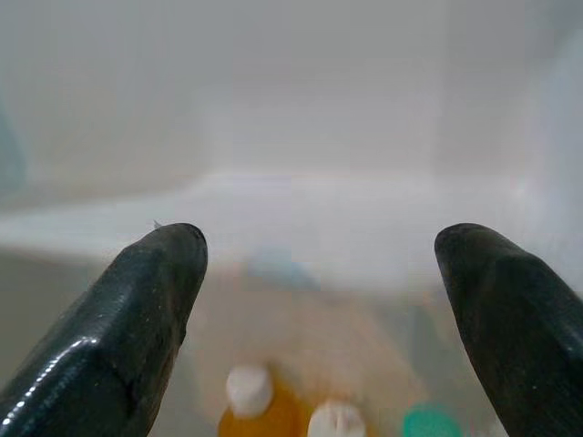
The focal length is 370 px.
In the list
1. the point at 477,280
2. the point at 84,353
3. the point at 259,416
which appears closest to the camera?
the point at 84,353

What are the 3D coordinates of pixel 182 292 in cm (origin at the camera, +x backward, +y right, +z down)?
(-7.6, -2.2, 1.6)

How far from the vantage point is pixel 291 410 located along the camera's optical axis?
24.5cm

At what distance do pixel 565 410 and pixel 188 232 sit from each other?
7.9 centimetres

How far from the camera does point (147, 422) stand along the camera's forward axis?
0.065 metres

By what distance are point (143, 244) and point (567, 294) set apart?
0.078 meters

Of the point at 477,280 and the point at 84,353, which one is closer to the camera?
the point at 84,353

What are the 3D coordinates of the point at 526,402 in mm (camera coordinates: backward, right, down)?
(-64, 41, 33)

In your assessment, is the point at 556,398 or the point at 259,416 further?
the point at 259,416

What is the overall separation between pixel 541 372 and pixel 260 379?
0.668 feet

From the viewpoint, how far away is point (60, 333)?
56 mm

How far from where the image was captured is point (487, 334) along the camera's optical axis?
0.074 m

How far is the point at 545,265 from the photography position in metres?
0.070

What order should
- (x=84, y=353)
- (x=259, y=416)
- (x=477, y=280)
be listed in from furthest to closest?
(x=259, y=416)
(x=477, y=280)
(x=84, y=353)

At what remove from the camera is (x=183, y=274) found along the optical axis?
0.077 metres

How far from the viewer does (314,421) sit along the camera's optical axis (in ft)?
0.748

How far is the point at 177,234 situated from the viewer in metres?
0.084

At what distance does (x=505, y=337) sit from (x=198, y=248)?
6.7 centimetres

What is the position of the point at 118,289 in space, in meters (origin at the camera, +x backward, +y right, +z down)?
(-0.063, -0.029, 0.013)

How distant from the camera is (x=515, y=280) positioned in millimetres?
67

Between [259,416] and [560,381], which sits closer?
[560,381]
